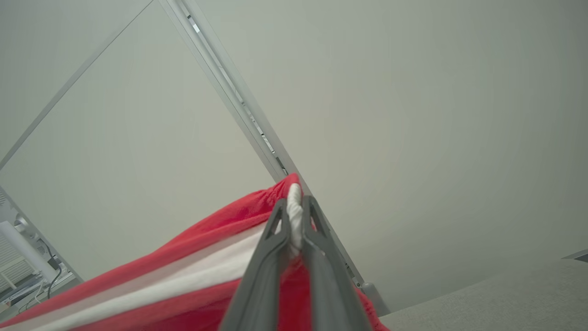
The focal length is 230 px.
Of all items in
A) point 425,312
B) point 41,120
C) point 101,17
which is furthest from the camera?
point 41,120

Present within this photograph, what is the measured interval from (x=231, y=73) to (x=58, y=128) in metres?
0.649

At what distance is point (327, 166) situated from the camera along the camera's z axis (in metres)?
0.638

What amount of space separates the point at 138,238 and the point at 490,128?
114.2 cm

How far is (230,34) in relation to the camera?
551mm

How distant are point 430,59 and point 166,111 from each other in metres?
0.699

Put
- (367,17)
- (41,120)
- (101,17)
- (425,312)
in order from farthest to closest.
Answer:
(41,120), (101,17), (367,17), (425,312)

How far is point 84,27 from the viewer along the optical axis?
594 millimetres

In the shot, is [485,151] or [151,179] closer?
[485,151]

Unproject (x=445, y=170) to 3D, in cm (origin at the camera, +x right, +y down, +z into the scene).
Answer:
(39.2, -3.2, 58.1)

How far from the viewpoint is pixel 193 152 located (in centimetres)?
67.8

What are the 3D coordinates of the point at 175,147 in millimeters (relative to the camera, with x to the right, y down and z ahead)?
(-359, -108, 680)

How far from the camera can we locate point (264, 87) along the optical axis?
589 mm

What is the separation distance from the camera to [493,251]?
0.621m

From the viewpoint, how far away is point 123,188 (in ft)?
2.496

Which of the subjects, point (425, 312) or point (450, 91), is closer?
point (425, 312)

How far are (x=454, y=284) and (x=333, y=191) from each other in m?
0.471

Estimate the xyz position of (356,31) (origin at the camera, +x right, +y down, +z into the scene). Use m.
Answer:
(0.142, -0.348, 0.515)

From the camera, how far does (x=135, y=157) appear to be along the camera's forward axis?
0.713 metres

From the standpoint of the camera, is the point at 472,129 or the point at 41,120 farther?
the point at 41,120

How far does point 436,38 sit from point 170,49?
65.5 cm

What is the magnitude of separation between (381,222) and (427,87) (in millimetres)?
370

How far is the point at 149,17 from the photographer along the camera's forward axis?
1.879 ft
